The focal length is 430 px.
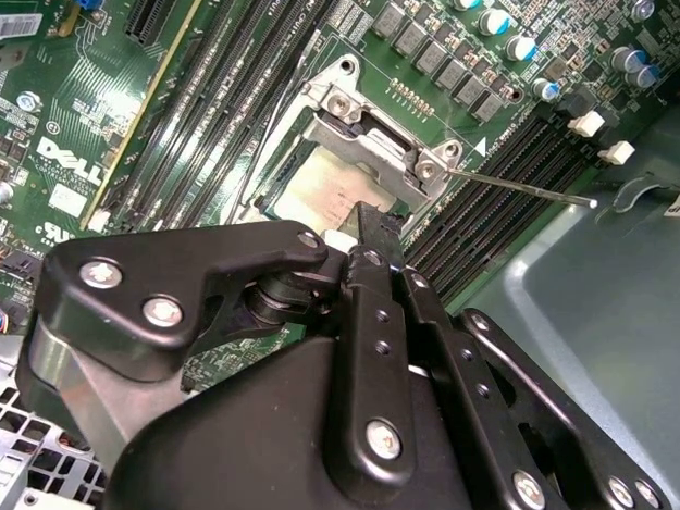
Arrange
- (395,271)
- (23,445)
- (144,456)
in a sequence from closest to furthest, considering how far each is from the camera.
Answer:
(144,456) < (395,271) < (23,445)

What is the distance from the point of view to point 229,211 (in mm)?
191

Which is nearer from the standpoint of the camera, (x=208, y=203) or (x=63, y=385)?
(x=63, y=385)

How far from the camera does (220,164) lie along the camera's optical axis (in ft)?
0.59

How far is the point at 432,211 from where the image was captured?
19.8cm

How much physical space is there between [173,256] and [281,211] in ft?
0.35

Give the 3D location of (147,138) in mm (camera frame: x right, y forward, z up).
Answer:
(-75, 166, 45)

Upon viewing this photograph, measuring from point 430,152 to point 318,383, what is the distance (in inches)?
5.04

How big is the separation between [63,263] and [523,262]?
0.642 ft

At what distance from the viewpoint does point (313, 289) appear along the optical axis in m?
0.11

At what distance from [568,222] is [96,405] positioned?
20.2 centimetres

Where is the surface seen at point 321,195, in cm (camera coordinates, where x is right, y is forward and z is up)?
(-0.8, 18.3, 2.5)

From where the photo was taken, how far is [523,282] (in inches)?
8.09

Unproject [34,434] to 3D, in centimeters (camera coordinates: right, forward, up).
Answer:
(-17.5, 24.4, -10.3)

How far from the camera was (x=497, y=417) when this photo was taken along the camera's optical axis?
0.08 metres

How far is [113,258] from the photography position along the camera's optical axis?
0.241 feet

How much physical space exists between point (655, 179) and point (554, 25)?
0.242 feet

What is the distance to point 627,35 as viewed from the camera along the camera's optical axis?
0.16m

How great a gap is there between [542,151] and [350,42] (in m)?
0.09

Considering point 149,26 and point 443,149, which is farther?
point 443,149

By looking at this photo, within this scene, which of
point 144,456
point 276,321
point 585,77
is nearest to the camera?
point 144,456

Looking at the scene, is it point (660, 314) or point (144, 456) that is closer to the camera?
point (144, 456)

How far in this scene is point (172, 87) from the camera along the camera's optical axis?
0.506ft
